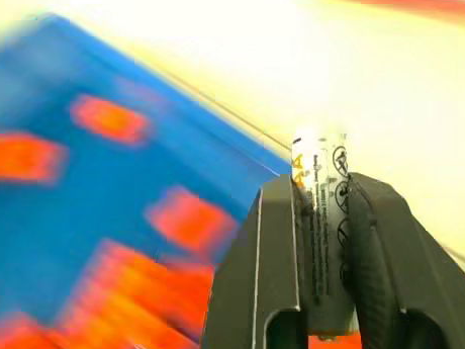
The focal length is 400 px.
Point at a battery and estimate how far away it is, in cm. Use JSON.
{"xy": [318, 152], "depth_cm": 8.9}
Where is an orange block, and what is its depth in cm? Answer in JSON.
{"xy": [105, 118], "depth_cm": 29.0}
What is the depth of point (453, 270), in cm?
6.4
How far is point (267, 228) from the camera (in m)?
0.070
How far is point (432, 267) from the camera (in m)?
0.063
